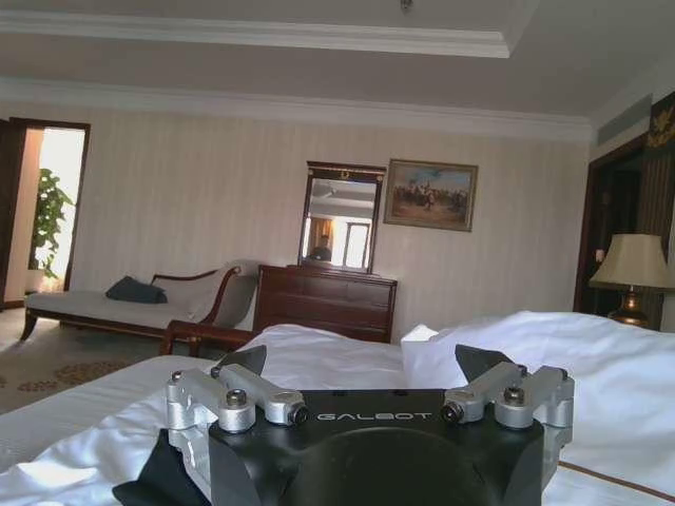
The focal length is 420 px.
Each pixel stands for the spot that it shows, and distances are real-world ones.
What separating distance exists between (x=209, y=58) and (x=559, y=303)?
11.738 feet

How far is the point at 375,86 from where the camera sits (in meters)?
3.493

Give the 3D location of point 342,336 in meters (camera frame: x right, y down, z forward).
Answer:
(0.016, 0.351, 1.837)

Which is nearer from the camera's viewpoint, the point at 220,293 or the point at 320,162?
the point at 220,293

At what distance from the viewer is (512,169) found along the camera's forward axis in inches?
145.77

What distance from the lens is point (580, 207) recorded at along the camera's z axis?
362.1cm

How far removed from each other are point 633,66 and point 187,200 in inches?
147.62

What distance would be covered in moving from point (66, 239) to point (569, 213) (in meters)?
5.028

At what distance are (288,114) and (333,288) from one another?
176.5 cm

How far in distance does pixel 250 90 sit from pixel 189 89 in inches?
25.10

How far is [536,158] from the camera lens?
3.680 meters

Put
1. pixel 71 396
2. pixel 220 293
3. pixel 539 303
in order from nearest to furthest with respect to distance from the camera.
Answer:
pixel 71 396 → pixel 220 293 → pixel 539 303

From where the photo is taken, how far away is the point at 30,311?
133.16 inches

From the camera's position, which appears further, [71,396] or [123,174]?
[123,174]

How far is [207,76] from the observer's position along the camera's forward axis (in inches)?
143.74

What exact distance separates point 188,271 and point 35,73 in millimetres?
2435

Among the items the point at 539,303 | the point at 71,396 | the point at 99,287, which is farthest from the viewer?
the point at 99,287

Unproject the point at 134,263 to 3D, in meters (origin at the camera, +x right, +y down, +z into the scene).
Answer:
(-2.008, 0.057, 4.079)

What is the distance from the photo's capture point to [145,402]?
34.15 inches

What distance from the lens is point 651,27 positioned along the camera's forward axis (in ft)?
7.761

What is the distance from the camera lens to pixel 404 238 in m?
3.797

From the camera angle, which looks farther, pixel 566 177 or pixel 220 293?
pixel 566 177

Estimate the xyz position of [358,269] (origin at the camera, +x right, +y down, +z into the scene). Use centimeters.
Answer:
(17.8, 11.0, 381.3)
